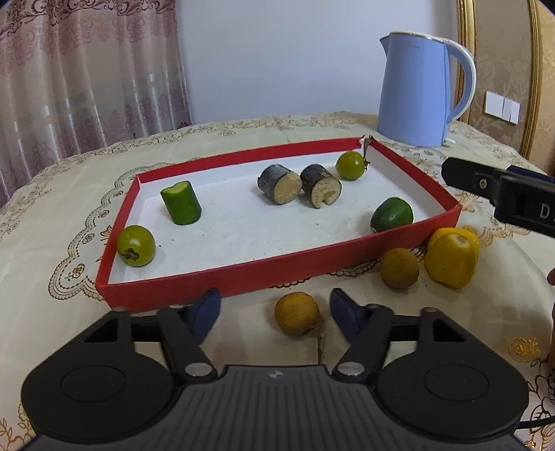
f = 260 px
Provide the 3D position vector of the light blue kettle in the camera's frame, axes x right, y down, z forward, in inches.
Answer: (10.3, -10.0, 15.2)
